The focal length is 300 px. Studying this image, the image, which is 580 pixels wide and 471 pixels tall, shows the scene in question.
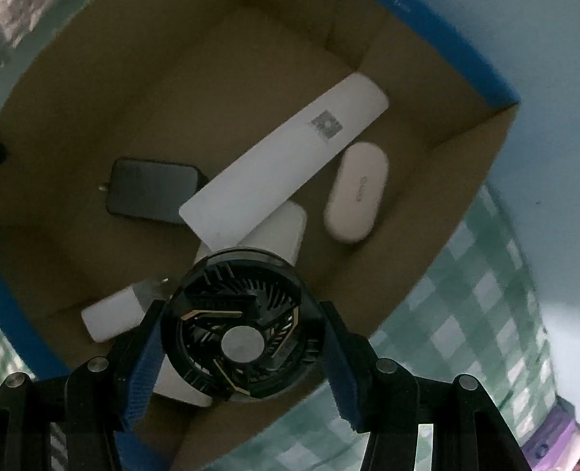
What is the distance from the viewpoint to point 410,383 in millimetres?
69

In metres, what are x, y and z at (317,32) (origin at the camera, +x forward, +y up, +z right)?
(0.207, 0.169, 0.030)

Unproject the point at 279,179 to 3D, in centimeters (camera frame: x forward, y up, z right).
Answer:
(18.4, 3.5, -0.6)

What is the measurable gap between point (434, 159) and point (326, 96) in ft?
0.31

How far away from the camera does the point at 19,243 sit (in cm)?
16.1

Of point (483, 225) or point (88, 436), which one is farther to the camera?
point (483, 225)

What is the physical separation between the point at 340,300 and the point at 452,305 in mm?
143

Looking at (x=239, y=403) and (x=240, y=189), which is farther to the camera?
(x=240, y=189)

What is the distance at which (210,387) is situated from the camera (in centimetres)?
10.0

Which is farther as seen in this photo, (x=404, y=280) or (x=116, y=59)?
(x=116, y=59)

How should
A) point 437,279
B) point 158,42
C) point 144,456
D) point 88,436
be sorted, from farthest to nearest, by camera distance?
point 437,279 > point 158,42 > point 144,456 > point 88,436

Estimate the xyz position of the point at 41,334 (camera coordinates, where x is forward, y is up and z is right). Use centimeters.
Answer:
(12.6, -6.3, -14.8)

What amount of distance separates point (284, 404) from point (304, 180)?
0.439 ft

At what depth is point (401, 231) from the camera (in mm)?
168

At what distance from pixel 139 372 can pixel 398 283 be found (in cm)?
10.9

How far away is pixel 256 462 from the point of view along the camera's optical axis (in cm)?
22.7

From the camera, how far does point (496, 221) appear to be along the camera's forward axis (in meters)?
0.24

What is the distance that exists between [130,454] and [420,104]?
0.30 m

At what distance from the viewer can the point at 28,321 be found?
4.84 inches

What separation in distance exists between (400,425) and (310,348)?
0.05 meters

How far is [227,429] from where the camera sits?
13.4 cm

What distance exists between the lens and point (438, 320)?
0.24 metres

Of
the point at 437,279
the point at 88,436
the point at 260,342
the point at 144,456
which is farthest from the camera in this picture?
the point at 437,279
